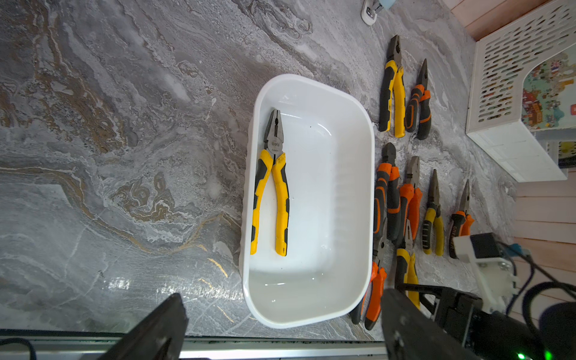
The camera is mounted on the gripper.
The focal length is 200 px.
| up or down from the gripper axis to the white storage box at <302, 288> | down |
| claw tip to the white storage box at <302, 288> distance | 18.4 cm |
